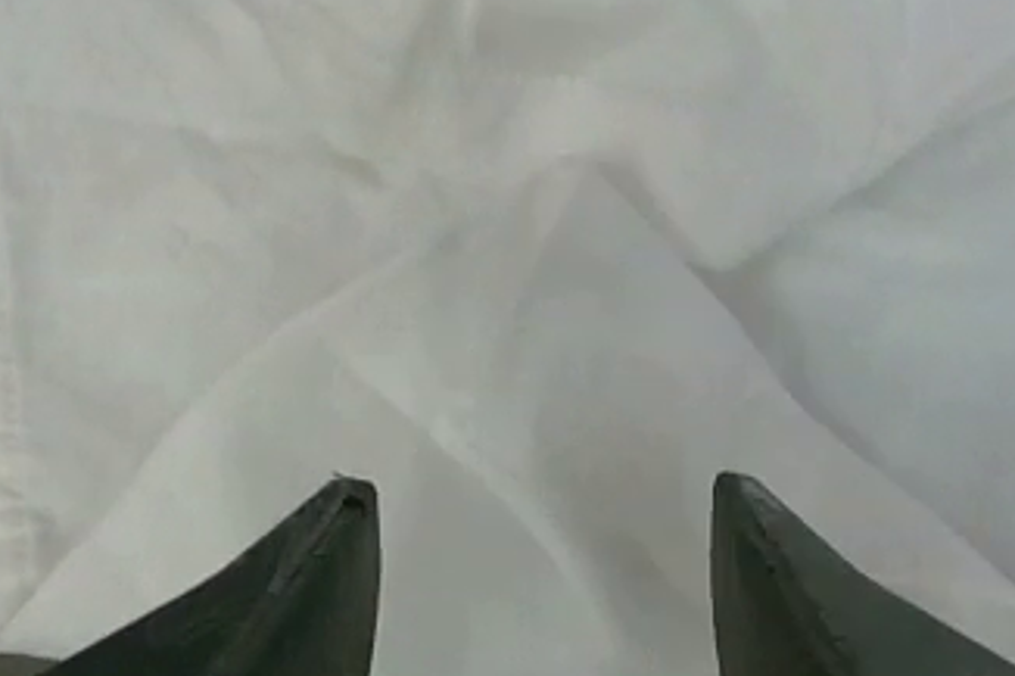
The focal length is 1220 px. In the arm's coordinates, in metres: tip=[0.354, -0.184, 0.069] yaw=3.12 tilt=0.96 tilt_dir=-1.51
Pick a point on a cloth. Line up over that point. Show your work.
Cloth: pixel (561, 60)
Going straight down, the gripper lands at: (581, 492)
Gap right in the picture ~ -0.003 m
Gap up in the picture ~ 0.071 m
Picture right, in the arm's axes = (cos(yaw), sin(yaw)) = (cos(3.12), sin(3.12)) = (-1.000, 0.022)
Picture up, in the arm's axes = (-sin(yaw), cos(yaw)) = (-0.022, -1.000)
Move = gap right * picture right + gap up * picture up = -0.003 * (-1.000, 0.022) + 0.071 * (-0.022, -1.000) = (0.001, -0.071) m
New position = tip + move = (0.354, -0.184) + (0.001, -0.071) = (0.355, -0.255) m
Distance to move = sqrt(0.001**2 + (-0.071)**2) = 0.071 m
Lined up before moving (within 0.02 m)? 0.071 >= 0.02, so no
